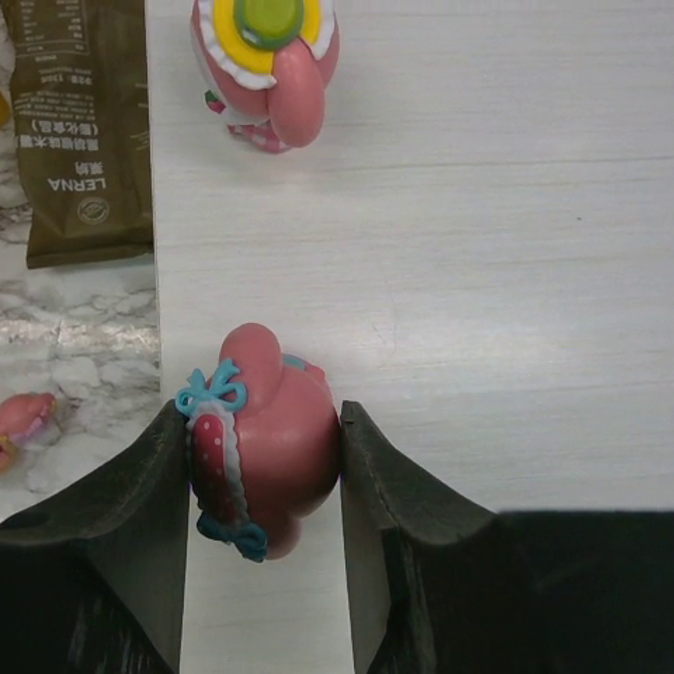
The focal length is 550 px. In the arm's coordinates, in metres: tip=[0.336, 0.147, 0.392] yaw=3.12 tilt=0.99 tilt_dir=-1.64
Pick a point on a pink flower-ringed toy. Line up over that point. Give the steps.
Pink flower-ringed toy: at (263, 427)
Going straight down, the gripper lands at: (270, 412)
Gap right in the picture ≈ -0.002 m
Gap up in the picture ≈ -0.003 m
Picture right, in the arm's axes = (cos(yaw), sin(yaw)) = (cos(3.12), sin(3.12)) = (-1.000, 0.022)
Picture up, in the arm's axes = (-sin(yaw), cos(yaw)) = (-0.022, -1.000)
Move = gap right · picture right + gap up · picture up = -0.002 · (-1.000, 0.022) + (-0.003) · (-0.022, -1.000) = (0.002, 0.003) m
Target = tip + move = (0.336, 0.147) + (0.002, 0.003) = (0.338, 0.150) m
Distance to move = √(0.002² + 0.003²) = 0.004 m
Lined up to begin with (within 0.02 m)? 0.004 < 0.02, so yes
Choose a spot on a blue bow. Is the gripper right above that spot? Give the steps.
Blue bow: at (187, 399)
Going straight down, the gripper lands at: (270, 412)
Gap right in the picture ≈ -0.020 m
Gap up in the picture ≈ 0.004 m
Picture right, in the arm's axes = (cos(yaw), sin(yaw)) = (cos(3.12), sin(3.12)) = (-1.000, 0.022)
Picture up, in the arm's axes = (-sin(yaw), cos(yaw)) = (-0.022, -1.000)
Move = gap right · picture right + gap up · picture up = -0.020 · (-1.000, 0.022) + 0.004 · (-0.022, -1.000) = (0.020, -0.004) m
Target = tip + move = (0.336, 0.147) + (0.020, -0.004) = (0.356, 0.143) m
Distance to move = √(0.020² + (-0.004)²) = 0.02040 m
Lined up (within 0.02 m)? 0.02040 ≥ 0.02, so no
